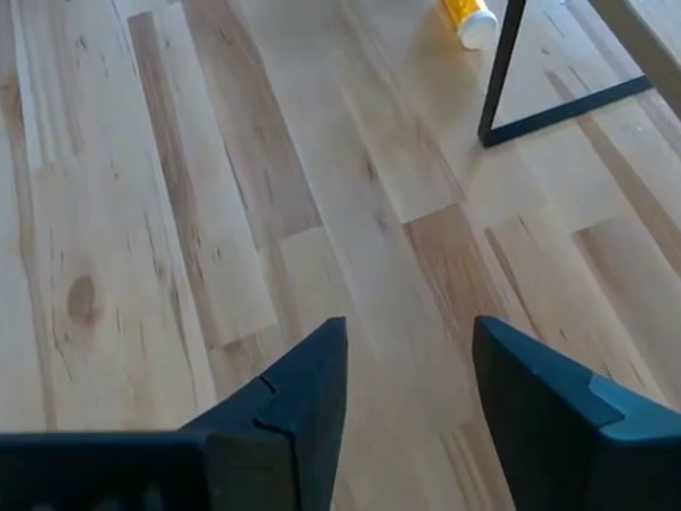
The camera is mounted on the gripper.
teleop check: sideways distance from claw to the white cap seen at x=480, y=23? right by 2.5 in
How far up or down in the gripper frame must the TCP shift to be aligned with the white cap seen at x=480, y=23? up by 3.8 in
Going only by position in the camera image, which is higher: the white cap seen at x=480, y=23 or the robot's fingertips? the white cap seen at x=480, y=23
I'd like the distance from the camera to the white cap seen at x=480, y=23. 12.6 in
